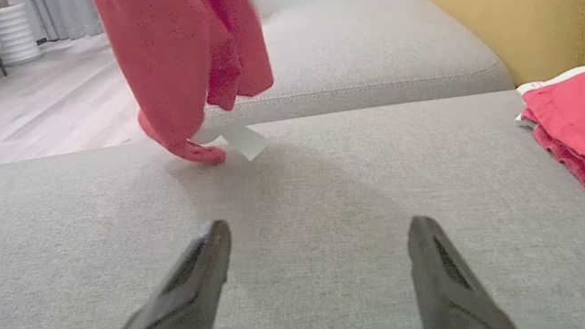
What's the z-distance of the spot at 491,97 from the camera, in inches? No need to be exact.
roughly 17 in
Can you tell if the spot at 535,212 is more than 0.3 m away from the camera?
no
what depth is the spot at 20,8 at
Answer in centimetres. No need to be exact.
roughly 306 cm
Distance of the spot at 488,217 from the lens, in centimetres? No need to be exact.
roughly 25 cm
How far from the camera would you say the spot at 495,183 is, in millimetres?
roughly 283 mm
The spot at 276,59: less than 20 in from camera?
no
